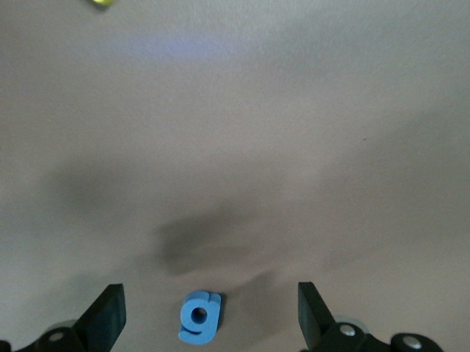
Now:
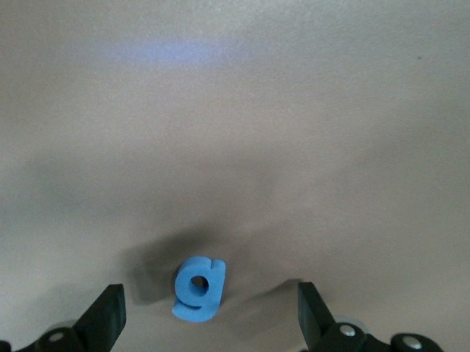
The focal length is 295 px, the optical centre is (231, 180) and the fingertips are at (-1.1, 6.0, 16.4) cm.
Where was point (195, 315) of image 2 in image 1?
[197, 339]
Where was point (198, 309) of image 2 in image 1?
[199, 334]
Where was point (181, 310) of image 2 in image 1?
[185, 335]
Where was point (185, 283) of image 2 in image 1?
[188, 313]
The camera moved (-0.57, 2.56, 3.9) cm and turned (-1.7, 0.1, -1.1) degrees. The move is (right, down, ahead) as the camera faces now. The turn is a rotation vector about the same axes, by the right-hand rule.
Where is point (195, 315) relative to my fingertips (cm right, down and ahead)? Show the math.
In image 1: (197, 339)
Lens distortion: small, but the shift is too small to rely on once the turn is undone
Estimated depth ≈ 14.6 cm
Right of the camera = (x - centre x) · depth / focal length = (195 - 231) · 14.6 / 295 = -1.8 cm
Down from the camera = (y - centre y) · depth / focal length = (315 - 180) · 14.6 / 295 = 6.7 cm
From the fingertips = (right, down, depth) - fingertips = (-1.8, 6.7, 14.6) - (-1.1, 6.0, 16.4) = (-0.7, 0.7, -1.8) cm
Would closing now pinch that exact spot? yes
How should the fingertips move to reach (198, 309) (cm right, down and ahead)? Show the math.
In image 1: (199, 334)
Lens distortion: small, but the shift is too small to rely on once the turn is undone
Estimated depth ≈ 14.7 cm
Right of the camera = (x - centre x) · depth / focal length = (198 - 231) · 14.7 / 295 = -1.6 cm
Down from the camera = (y - centre y) · depth / focal length = (309 - 180) · 14.7 / 295 = 6.4 cm
From the fingertips = (right, down, depth) - fingertips = (-1.6, 6.4, 14.7) - (-1.1, 6.0, 16.4) = (-0.5, 0.4, -1.7) cm
Would closing now pinch that exact spot? yes
